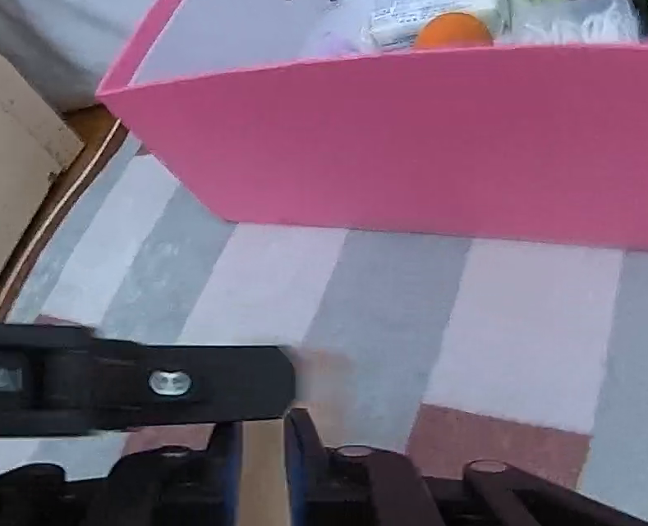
Query: distance camera the orange ball
(in mm) Leave out the unit.
Result: 295
Query: For my depth test, please say which of the spot at pixel (x=532, y=68) and the spot at pixel (x=320, y=158) is the farther object.
Result: spot at pixel (x=320, y=158)
